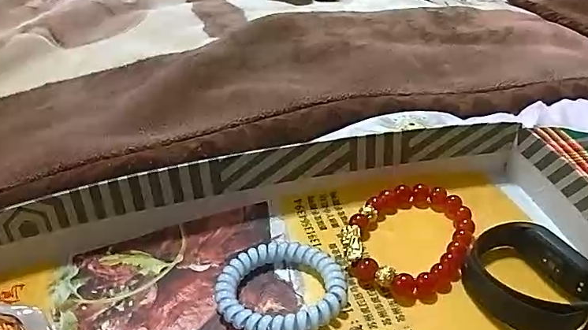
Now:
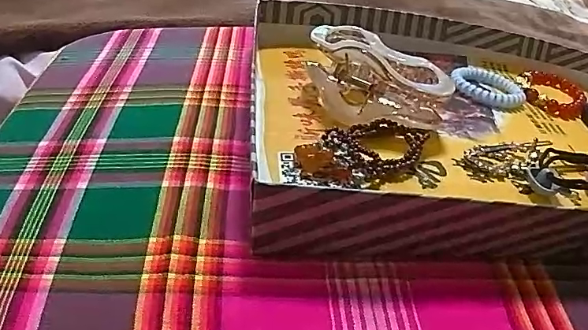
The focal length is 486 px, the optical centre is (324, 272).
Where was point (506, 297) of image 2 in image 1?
out of view
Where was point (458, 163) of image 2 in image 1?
out of view
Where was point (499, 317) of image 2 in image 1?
out of view
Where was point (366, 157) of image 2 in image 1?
out of view
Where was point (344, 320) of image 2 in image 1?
out of view
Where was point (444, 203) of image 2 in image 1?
out of view
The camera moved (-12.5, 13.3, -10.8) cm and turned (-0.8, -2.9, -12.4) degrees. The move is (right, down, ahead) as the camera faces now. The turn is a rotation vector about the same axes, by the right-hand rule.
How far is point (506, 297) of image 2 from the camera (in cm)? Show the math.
In image 1: out of view, so can't triangulate
Depth by eye ≈ 19.0 cm
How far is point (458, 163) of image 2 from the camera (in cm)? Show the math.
In image 1: out of view, so can't triangulate
Depth by eye ≈ 24.5 cm
